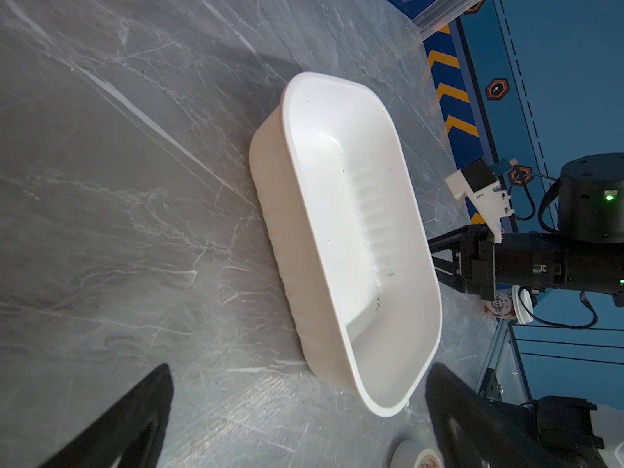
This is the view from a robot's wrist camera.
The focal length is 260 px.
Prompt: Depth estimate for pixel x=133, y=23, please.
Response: The camera sees pixel x=133, y=23 at a depth of 6.8 in.

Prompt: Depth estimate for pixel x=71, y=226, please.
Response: The camera sees pixel x=71, y=226 at a depth of 5.3 in.

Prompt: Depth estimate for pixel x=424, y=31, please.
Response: The camera sees pixel x=424, y=31 at a depth of 27.0 in.

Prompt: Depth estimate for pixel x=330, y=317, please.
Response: The camera sees pixel x=330, y=317 at a depth of 7.0 in.

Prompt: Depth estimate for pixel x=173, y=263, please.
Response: The camera sees pixel x=173, y=263 at a depth of 6.6 in.

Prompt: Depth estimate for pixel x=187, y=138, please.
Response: The camera sees pixel x=187, y=138 at a depth of 7.3 in.

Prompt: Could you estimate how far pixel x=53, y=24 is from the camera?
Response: The distance from the camera to pixel x=53, y=24 is 5.6 in.

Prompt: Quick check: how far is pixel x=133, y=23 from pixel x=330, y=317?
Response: Straight-line distance, pixel x=133, y=23 to pixel x=330, y=317: 9.0 in.

